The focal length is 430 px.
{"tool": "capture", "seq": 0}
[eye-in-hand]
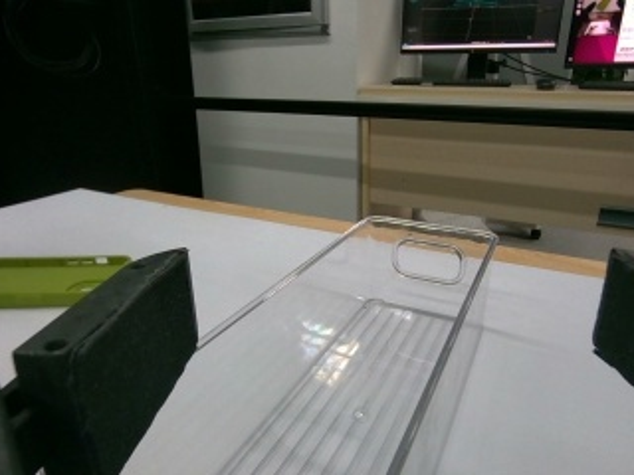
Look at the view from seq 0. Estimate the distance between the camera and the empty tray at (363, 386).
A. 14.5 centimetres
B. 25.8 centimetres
B
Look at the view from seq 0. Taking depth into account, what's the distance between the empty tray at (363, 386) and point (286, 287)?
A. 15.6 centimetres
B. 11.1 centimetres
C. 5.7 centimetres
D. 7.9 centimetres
D
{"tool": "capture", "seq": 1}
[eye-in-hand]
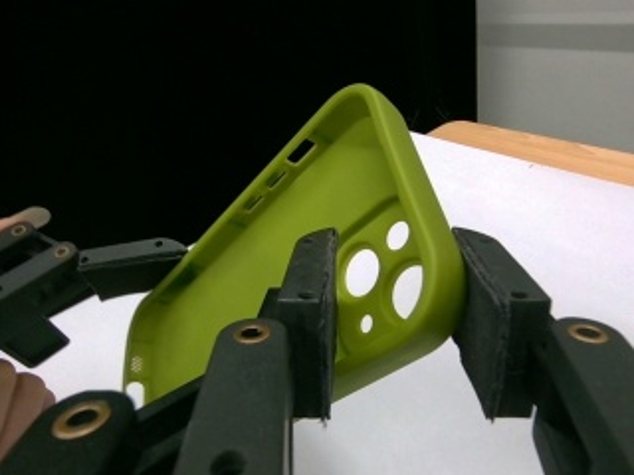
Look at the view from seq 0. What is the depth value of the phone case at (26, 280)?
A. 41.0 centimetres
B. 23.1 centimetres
A
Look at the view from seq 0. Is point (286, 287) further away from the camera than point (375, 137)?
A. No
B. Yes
A
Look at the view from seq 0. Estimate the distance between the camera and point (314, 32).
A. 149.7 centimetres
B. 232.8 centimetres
A
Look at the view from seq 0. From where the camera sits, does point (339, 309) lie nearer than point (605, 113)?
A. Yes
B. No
A
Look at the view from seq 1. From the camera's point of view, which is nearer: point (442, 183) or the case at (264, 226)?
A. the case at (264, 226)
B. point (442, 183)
A
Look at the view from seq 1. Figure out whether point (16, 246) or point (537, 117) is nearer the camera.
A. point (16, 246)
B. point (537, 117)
A
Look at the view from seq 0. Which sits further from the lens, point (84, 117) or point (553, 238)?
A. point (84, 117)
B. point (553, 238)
B
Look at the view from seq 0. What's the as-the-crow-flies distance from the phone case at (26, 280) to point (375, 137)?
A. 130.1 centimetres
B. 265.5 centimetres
A
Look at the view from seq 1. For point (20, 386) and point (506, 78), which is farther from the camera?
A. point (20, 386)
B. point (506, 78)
B
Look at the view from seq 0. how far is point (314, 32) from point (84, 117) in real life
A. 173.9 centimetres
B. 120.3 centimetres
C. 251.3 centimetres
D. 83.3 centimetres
D
